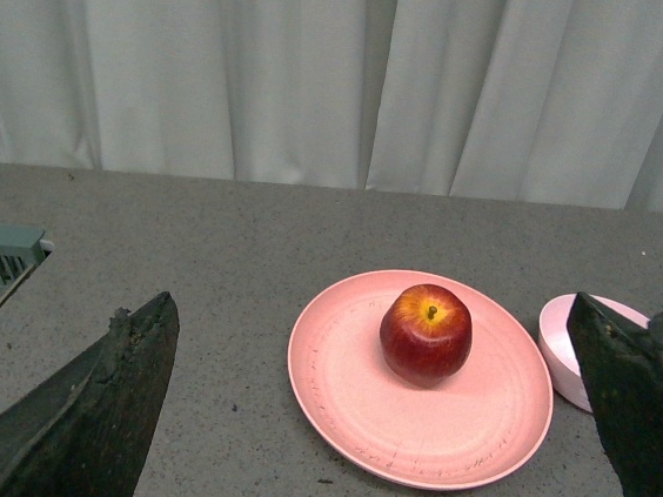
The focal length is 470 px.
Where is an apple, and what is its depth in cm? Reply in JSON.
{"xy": [426, 326], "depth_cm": 38.5}
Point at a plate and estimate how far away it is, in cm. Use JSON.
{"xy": [462, 432], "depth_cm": 38.2}
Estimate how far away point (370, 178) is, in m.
0.704
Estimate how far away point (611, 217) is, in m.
0.690
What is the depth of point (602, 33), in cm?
57.2
